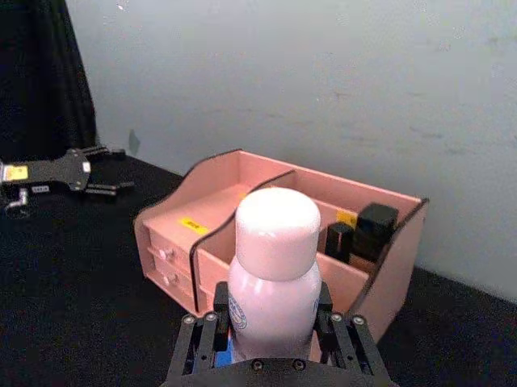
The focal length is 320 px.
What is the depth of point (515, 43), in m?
0.32
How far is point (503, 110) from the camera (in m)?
0.34
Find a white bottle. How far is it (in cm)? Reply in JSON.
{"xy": [273, 278], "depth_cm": 12.0}
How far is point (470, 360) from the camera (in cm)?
30.7
